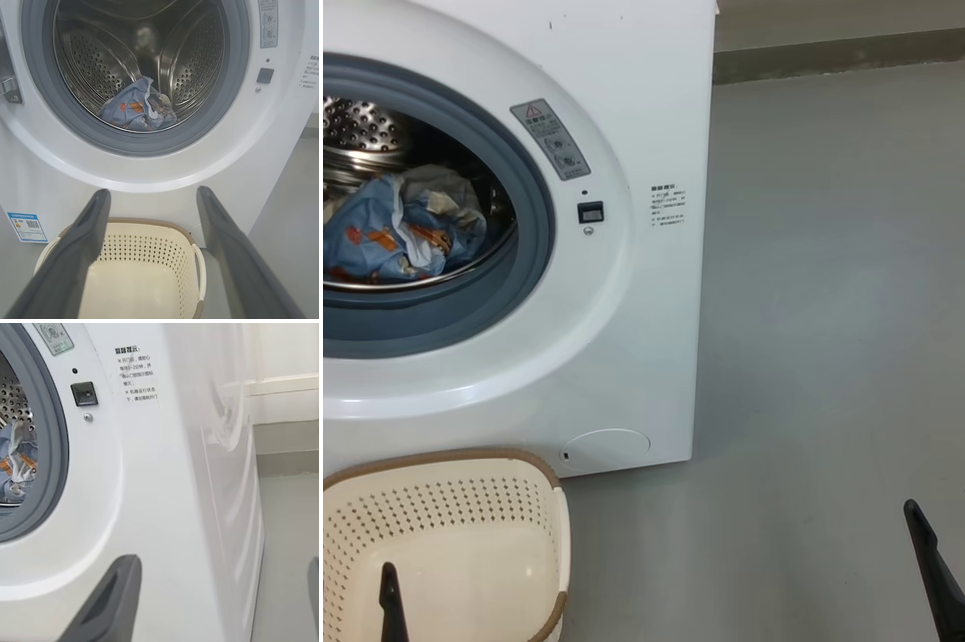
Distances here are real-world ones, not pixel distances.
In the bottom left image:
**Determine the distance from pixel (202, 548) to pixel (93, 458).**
139 millimeters

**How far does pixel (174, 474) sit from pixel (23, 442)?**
265 millimeters

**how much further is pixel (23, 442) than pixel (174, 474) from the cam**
183 millimeters

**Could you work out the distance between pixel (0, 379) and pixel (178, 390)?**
503 millimeters

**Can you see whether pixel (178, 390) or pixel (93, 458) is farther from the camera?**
Pixel (93, 458)

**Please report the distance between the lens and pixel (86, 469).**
436 millimeters

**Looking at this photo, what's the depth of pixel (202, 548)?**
419 millimeters

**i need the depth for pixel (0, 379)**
760 millimeters

